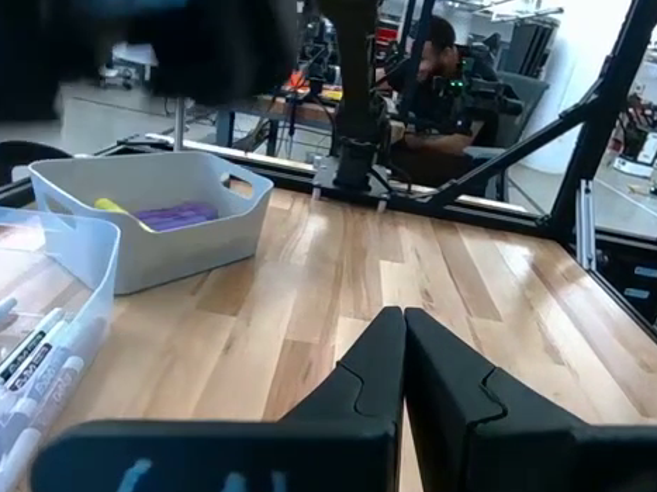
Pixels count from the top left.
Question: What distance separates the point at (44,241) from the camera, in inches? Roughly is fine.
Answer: 16

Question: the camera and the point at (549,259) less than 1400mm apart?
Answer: Yes.

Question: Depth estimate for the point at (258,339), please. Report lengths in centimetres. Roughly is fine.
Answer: 38

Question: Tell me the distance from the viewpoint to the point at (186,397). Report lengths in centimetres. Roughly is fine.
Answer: 31

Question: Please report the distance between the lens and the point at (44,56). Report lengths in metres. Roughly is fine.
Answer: 0.11

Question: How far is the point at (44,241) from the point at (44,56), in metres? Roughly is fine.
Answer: 0.34

